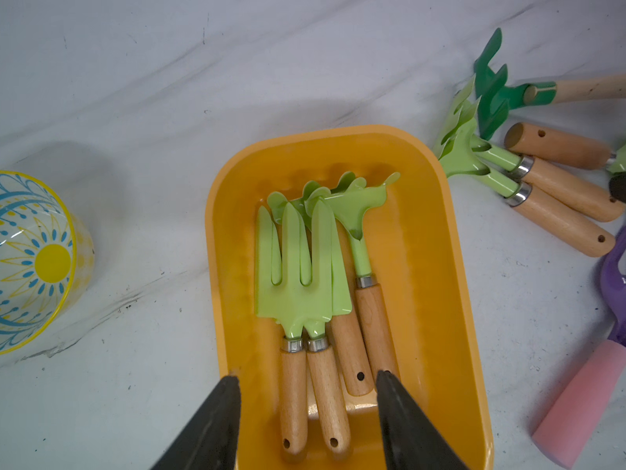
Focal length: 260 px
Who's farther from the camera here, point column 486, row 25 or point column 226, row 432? point column 486, row 25
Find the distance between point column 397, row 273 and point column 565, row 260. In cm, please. 15
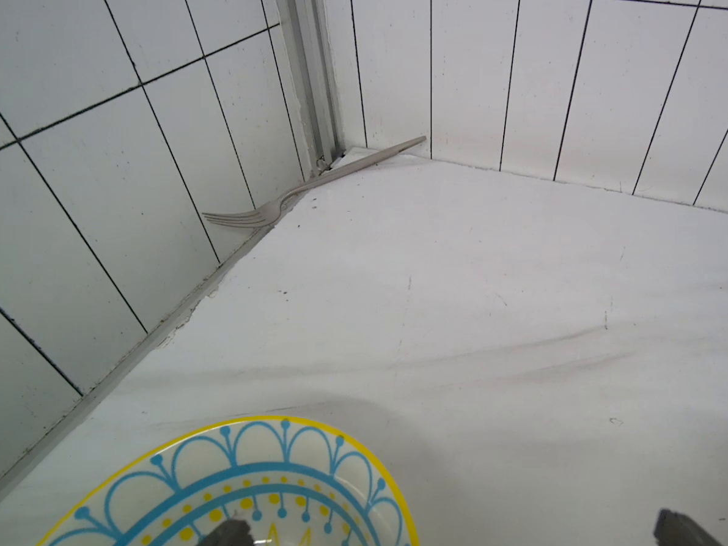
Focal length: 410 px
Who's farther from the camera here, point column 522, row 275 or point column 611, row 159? point column 611, row 159
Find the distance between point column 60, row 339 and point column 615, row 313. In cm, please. 36
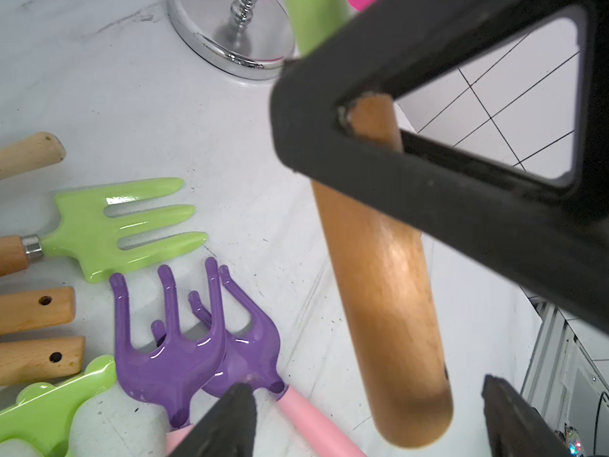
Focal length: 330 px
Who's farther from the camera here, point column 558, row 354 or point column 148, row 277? point column 558, row 354
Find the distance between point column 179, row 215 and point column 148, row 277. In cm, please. 5
